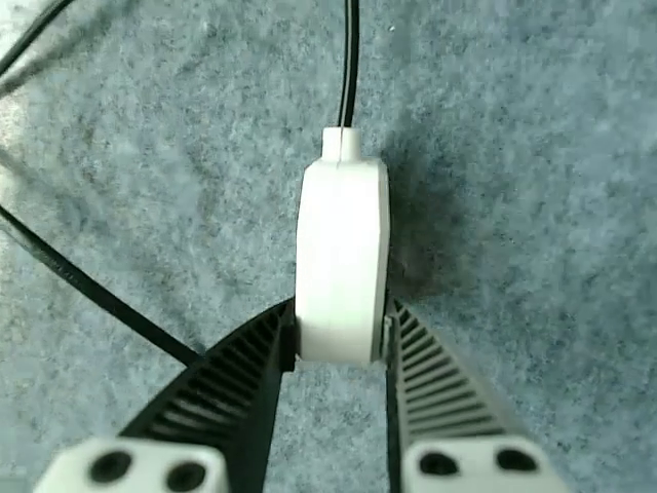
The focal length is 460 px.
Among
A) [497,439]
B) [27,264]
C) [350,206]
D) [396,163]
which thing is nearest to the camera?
[497,439]

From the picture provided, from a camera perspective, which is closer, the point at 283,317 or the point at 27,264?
the point at 283,317

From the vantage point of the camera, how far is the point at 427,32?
0.407 ft

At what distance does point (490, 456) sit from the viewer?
0.244ft

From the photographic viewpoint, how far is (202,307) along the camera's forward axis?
0.511 ft

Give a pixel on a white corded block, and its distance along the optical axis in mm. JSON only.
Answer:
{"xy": [342, 248], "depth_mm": 115}

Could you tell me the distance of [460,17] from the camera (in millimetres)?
122

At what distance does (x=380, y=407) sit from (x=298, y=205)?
0.073 m

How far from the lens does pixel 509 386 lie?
14.9 cm

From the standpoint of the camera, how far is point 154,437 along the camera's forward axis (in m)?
0.082

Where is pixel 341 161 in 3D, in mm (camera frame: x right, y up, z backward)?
(3, 21, -118)

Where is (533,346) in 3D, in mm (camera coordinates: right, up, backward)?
(63, -31, -144)

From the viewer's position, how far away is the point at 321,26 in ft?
0.419

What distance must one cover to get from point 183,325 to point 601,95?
0.143 meters

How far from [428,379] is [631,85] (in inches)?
3.68

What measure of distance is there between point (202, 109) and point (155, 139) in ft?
0.059

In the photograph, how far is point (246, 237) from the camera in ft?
0.481

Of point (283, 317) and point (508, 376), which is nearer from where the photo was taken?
point (283, 317)

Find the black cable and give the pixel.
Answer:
(348, 62)
